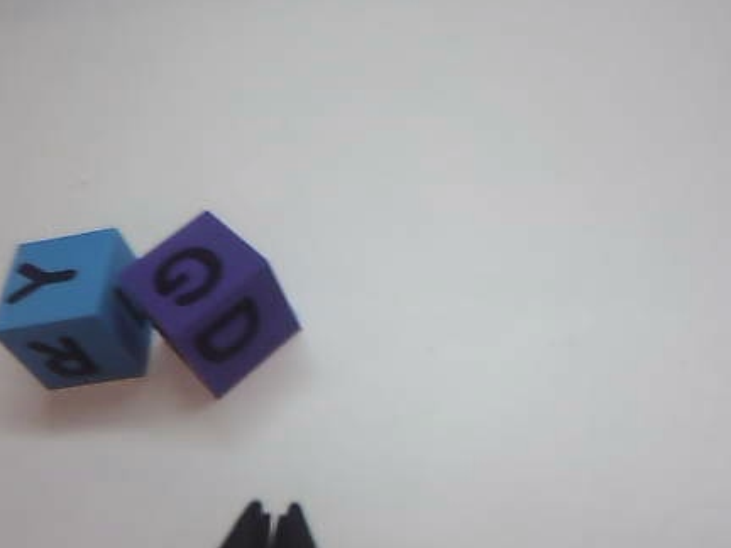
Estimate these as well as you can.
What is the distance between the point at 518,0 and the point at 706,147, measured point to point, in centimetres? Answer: 17.2 cm
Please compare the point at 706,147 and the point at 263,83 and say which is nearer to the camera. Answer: the point at 706,147
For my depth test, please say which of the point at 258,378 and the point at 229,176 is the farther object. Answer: the point at 229,176
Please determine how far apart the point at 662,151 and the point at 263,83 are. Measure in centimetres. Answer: 24.7 cm
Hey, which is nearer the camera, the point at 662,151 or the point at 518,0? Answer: the point at 662,151
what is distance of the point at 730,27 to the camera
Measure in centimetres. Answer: 43.2 cm
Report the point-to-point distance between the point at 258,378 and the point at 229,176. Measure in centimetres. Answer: 14.1 cm
